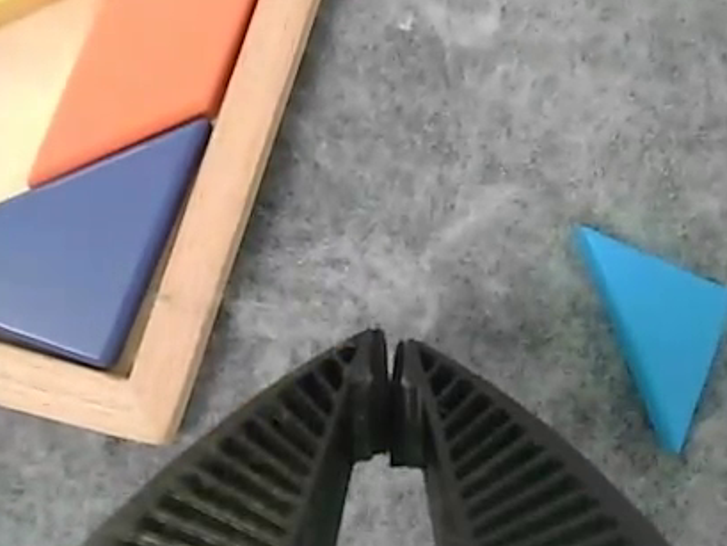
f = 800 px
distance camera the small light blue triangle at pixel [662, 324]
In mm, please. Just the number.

154

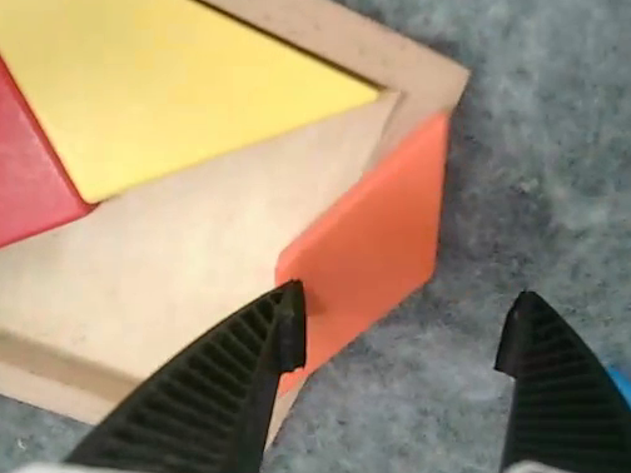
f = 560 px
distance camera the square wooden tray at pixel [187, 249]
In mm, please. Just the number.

141

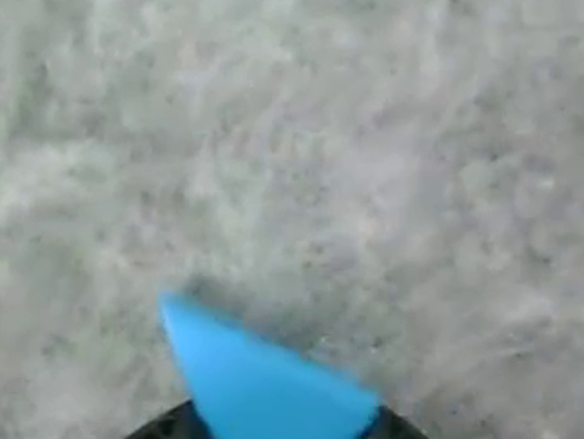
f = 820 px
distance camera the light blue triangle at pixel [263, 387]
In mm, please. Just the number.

115

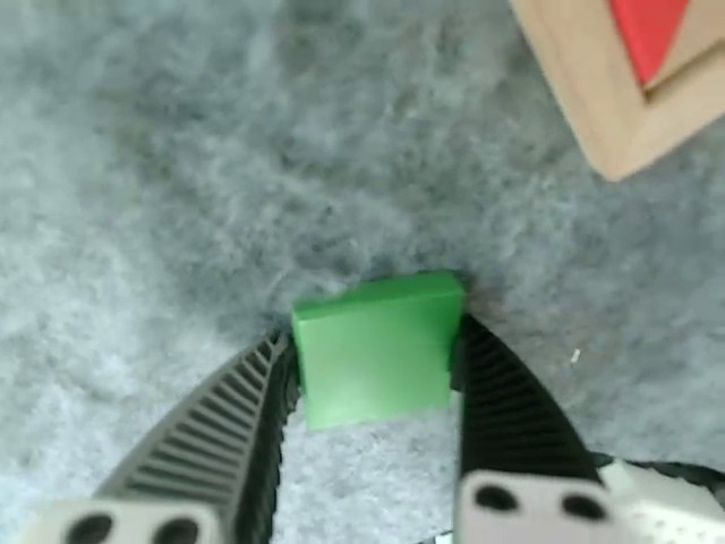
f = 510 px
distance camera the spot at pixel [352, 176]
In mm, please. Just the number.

97

